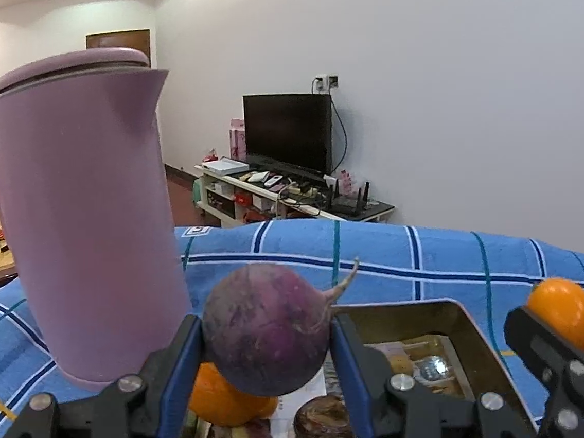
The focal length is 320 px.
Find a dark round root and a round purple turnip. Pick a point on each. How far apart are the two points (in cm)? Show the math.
Dark round root: pixel (323, 426), depth ≈ 15.6 cm
Round purple turnip: pixel (267, 328), depth ≈ 9.9 cm
Difference across the image ≈ 8.4 cm
Depth difference = 15.6 − 9.9 = 5.7 cm
Total distance = √(difference across the image² + depth difference²) = √(8.4² + 5.7²) = 10.2 cm
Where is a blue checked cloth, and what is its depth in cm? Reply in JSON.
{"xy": [429, 262], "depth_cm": 27.5}
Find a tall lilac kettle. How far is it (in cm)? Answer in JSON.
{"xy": [84, 225], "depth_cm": 15.9}
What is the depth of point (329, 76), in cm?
158.1
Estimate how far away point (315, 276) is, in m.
0.283
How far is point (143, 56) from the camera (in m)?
0.167
